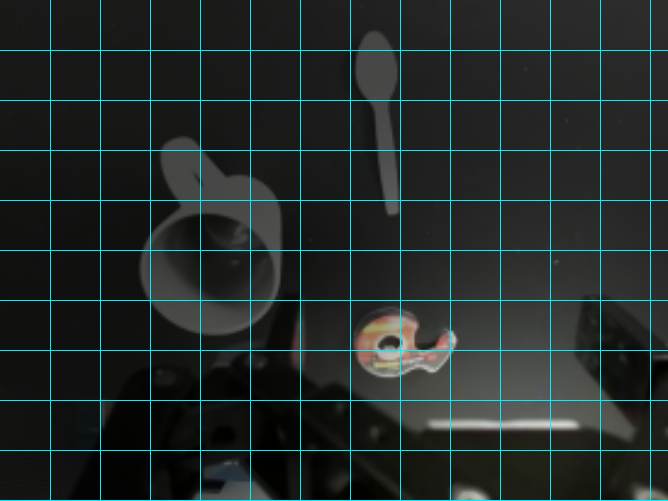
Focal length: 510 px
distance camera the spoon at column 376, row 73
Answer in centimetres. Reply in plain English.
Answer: It's about 39 cm away.
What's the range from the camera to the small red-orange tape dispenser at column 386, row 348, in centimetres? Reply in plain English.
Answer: Maybe 47 cm.
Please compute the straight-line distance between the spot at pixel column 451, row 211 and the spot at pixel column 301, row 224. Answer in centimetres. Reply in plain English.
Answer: Somewhere around 13 cm.
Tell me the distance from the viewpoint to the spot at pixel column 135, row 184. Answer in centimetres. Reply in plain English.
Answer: 42 cm or so.
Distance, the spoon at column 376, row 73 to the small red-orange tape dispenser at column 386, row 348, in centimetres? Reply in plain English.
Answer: About 24 cm.
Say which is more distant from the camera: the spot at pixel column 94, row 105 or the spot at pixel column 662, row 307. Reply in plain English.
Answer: The spot at pixel column 662, row 307 sits farther back.
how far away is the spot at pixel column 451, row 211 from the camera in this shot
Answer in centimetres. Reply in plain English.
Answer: The spot at pixel column 451, row 211 sits about 44 cm away.
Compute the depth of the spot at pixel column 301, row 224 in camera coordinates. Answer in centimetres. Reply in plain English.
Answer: It's 44 cm away.
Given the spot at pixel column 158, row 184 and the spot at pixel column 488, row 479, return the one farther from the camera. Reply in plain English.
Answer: That's the spot at pixel column 158, row 184.
